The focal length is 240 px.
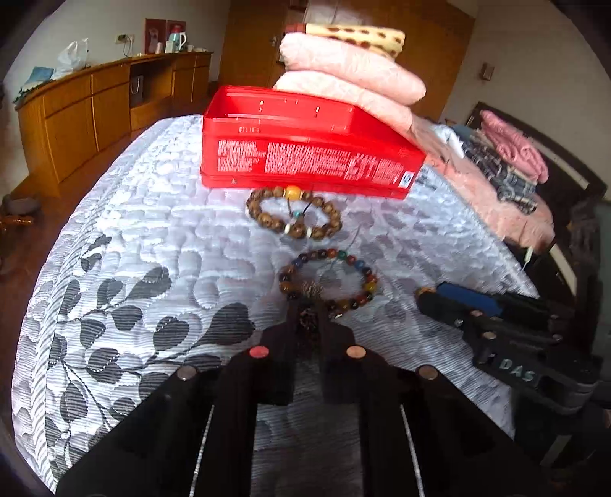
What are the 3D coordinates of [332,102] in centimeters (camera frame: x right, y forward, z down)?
(4.6, 36.7, -27.1)

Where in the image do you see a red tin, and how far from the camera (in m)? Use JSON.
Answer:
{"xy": [306, 153], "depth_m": 0.203}

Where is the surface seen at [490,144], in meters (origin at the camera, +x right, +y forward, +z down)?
(0.967, 0.862, -0.562)

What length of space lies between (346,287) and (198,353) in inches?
4.12

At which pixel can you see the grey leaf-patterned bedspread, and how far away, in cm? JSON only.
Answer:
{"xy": [160, 237], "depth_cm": 15.0}

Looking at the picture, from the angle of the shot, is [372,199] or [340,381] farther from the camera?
[372,199]

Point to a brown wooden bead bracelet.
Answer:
(292,212)

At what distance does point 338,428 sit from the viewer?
0.093 meters

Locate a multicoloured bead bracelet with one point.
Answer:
(330,279)

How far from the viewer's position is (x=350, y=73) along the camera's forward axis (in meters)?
0.751

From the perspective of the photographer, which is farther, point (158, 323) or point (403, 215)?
point (403, 215)

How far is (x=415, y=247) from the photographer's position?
21.3 centimetres

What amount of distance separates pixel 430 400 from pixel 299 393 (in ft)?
0.228

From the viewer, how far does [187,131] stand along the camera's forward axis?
0.296m

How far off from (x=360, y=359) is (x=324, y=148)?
184mm

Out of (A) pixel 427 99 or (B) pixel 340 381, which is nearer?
(B) pixel 340 381

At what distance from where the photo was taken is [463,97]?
7.026ft

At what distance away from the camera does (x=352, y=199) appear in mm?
247

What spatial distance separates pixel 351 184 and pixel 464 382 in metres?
0.215

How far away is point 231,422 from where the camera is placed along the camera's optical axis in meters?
0.048

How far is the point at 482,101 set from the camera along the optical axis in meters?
1.788
